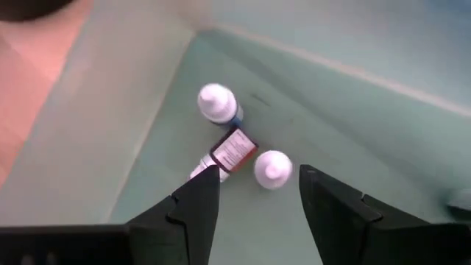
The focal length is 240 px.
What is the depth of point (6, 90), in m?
0.178
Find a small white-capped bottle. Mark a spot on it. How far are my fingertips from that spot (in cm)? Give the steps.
Where the fingertips would meet: at (260, 174), depth ~ 10.9 cm
Small white-capped bottle: at (274, 165), depth ~ 11.1 cm
Ahead = object depth - fingertip depth = 11.1 - 10.9 = 0.2 cm
Right of the fingertips ~ 0.7 cm
Down from the fingertips ~ -0.4 cm
Total distance = sqrt(ahead**2 + right**2 + down**2) = sqrt(0.2**2 + 0.7**2 + (-0.4)**2) = 0.8 cm
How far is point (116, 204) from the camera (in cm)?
15.7
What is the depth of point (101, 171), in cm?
16.1
